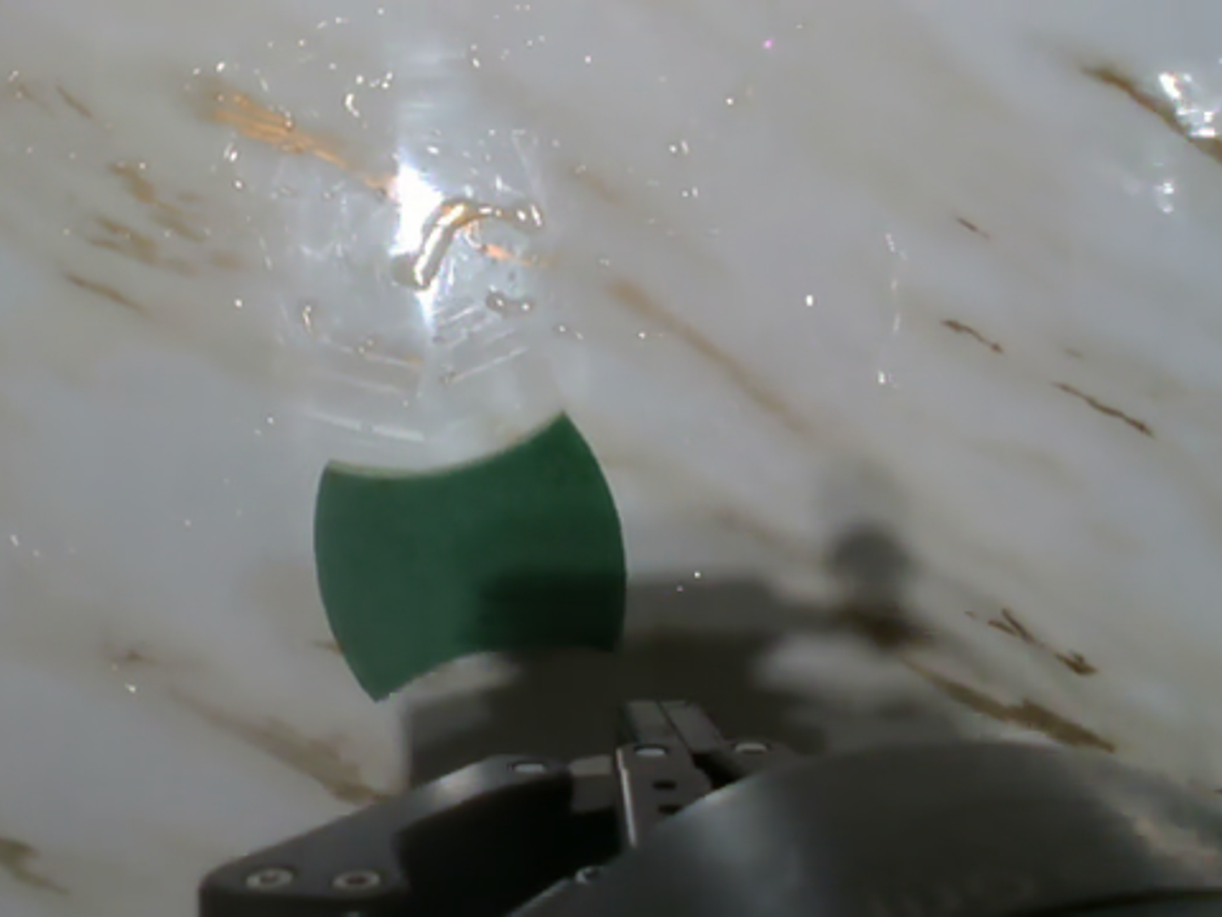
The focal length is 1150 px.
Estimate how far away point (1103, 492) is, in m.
0.400
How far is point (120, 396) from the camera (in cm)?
39.6
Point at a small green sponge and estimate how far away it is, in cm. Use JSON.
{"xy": [469, 556], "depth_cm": 39.9}
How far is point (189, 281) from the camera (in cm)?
39.4
